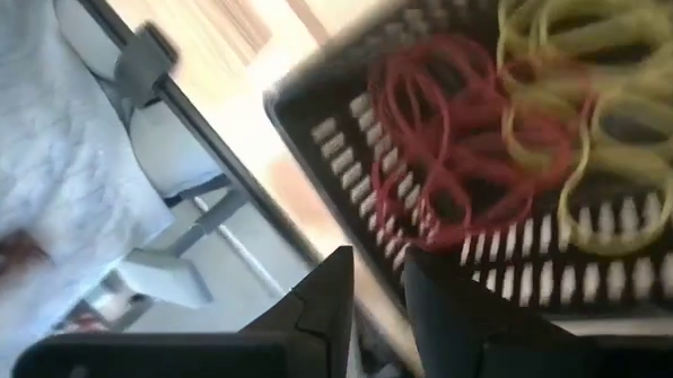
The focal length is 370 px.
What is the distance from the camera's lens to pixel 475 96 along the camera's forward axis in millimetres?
140

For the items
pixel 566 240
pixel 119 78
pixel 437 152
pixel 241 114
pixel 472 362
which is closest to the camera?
pixel 472 362

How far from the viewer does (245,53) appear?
0.191m

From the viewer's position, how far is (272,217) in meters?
0.251

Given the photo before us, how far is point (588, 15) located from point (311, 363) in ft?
0.425

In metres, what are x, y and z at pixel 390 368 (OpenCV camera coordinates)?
(0.037, 0.125, 0.251)

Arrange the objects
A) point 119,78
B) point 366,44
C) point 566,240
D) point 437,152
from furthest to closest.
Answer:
point 119,78
point 437,152
point 566,240
point 366,44

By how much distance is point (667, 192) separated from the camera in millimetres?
121

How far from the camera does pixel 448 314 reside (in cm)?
7.1

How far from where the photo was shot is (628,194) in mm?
131

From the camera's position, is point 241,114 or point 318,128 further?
point 241,114

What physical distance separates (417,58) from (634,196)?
9.5cm

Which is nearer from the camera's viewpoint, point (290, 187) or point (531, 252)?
point (531, 252)

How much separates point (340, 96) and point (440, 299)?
96 millimetres

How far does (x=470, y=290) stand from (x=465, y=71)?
0.092 m

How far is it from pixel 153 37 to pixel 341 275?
0.644ft

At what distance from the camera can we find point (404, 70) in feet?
0.480

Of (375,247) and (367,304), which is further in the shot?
(367,304)

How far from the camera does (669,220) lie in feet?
0.382

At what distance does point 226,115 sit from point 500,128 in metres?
0.153

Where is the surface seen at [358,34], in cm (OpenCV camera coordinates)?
(0.6, -4.3, 10.2)

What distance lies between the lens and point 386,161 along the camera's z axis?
0.160m

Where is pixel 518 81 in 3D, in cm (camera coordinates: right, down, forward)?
(6.5, -3.8, 13.0)
